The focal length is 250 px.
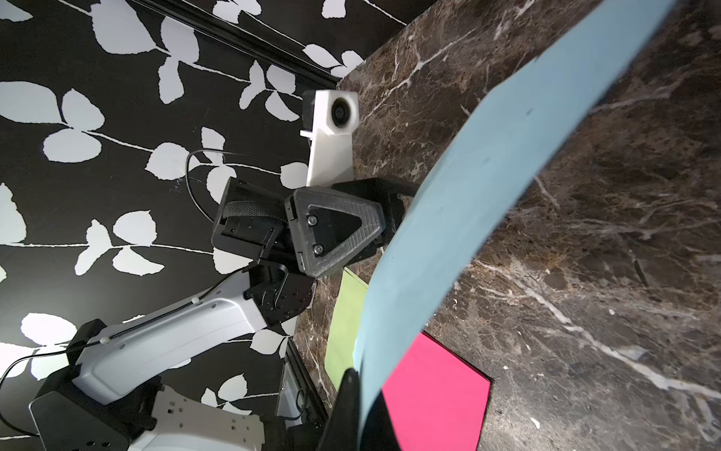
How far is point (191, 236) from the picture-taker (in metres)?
0.630

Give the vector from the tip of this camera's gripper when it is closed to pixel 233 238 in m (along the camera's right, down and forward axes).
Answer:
(-0.115, -0.044, 0.138)

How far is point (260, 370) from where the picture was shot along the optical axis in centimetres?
76.0

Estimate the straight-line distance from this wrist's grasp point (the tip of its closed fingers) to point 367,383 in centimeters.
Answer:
1.6

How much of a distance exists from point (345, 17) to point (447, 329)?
544 millimetres

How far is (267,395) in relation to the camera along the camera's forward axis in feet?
2.561

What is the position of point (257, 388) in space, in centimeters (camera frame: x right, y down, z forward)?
(-30.1, 44.1, 76.3)

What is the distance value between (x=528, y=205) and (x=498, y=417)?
0.609 ft

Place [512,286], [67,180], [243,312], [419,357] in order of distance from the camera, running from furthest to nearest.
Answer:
[67,180] → [419,357] → [243,312] → [512,286]

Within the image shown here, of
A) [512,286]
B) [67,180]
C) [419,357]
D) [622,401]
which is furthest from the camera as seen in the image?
[67,180]

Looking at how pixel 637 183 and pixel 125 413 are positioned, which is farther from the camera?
pixel 125 413

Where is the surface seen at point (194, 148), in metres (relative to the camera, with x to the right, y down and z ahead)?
(-0.389, -0.186, 0.606)

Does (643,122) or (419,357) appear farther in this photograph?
(419,357)

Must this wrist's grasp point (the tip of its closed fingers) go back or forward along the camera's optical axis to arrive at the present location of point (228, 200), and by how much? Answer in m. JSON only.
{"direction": "forward", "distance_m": 0.133}

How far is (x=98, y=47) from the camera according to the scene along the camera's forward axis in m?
0.508

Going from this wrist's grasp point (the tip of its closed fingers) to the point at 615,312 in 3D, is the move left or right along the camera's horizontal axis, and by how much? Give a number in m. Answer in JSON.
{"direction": "right", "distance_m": 0.182}

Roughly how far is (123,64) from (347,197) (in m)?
0.673

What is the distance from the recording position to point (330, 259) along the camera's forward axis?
17.5 centimetres

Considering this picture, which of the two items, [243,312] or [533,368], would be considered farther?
[243,312]

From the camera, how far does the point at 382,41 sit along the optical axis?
0.530 metres

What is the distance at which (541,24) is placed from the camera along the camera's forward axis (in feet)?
0.807

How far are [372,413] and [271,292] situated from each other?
220mm

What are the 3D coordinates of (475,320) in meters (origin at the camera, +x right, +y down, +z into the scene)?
(0.125, 0.087, 0.267)

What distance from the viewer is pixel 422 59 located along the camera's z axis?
1.290 ft

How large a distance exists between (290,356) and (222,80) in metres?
0.710

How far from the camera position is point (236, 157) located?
0.651 metres

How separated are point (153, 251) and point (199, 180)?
187 mm
